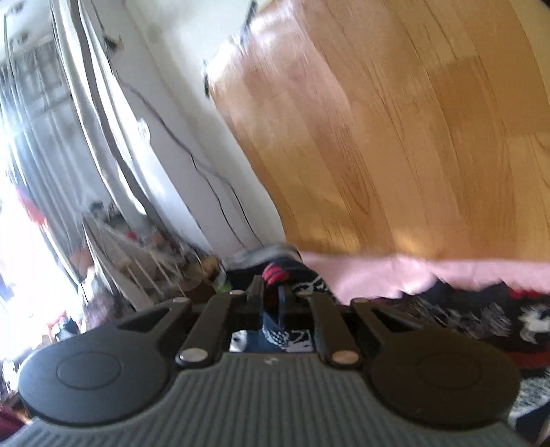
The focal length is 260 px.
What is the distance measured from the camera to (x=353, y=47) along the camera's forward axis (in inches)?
10.61

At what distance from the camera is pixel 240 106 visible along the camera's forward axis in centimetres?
48.8

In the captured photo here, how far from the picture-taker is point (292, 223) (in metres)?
0.60

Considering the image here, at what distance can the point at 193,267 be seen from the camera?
796 mm

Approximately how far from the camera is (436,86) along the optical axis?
8.98 inches

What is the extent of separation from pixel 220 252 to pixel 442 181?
64.9cm

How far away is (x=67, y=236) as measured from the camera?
100.0cm

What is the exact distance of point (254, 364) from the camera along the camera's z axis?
55 millimetres

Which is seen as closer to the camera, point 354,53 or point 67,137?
point 354,53

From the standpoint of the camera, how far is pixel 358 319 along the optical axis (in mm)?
77

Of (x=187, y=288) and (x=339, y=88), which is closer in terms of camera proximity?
(x=339, y=88)

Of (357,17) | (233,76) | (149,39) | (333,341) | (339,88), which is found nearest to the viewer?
(333,341)

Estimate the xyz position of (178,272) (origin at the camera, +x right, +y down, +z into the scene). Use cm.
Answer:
(-34.6, 14.8, 83.4)

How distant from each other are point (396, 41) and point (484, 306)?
15.02 inches

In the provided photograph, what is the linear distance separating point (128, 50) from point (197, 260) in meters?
0.76

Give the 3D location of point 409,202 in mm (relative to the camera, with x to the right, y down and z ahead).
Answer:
(200, -41, 352)

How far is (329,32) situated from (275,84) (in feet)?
0.48

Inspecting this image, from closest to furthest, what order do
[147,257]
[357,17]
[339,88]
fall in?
[357,17], [339,88], [147,257]

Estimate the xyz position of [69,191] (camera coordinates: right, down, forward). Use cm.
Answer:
(-110.2, -20.6, 100.9)

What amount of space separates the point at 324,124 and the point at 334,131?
0.02 meters

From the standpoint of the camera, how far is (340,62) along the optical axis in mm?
297

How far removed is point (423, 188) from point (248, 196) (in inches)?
18.37
